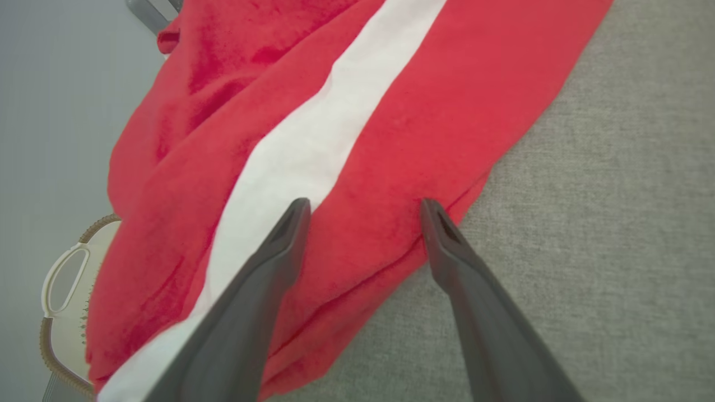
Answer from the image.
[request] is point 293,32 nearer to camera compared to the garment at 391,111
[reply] No.
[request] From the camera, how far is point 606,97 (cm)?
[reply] 11.1 centimetres.
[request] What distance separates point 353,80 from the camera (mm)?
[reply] 115 millimetres.
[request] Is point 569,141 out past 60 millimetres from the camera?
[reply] Yes.
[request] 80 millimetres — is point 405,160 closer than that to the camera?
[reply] No.
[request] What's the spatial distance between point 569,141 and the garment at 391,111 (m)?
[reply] 0.075 metres.
